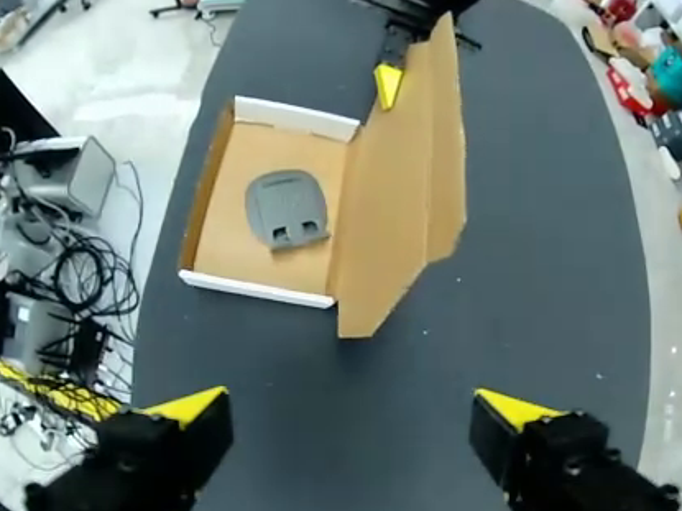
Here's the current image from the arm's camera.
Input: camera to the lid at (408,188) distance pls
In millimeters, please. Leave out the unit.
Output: 210
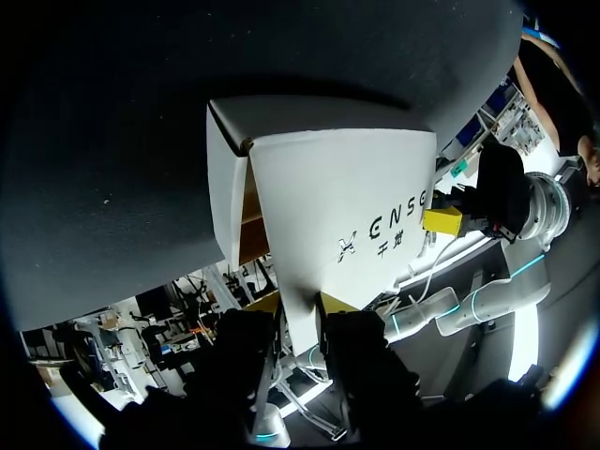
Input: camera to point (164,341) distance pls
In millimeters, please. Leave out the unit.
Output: 2480
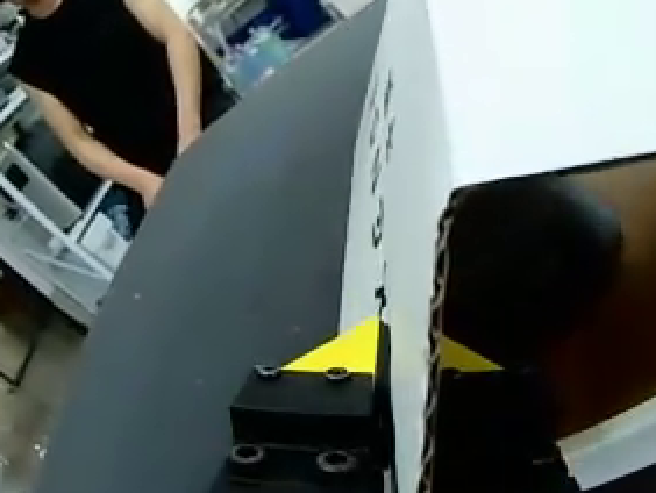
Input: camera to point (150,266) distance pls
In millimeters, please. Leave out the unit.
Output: 539
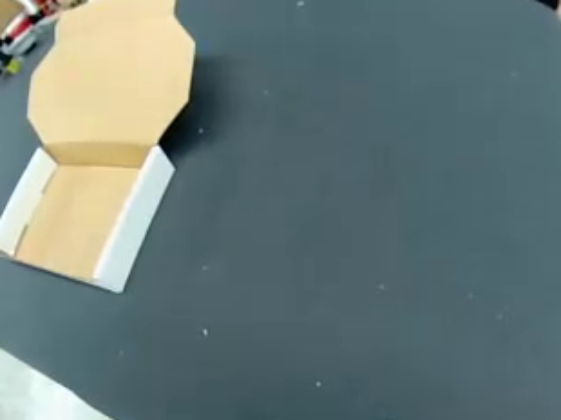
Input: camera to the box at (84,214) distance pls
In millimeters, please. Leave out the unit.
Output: 388
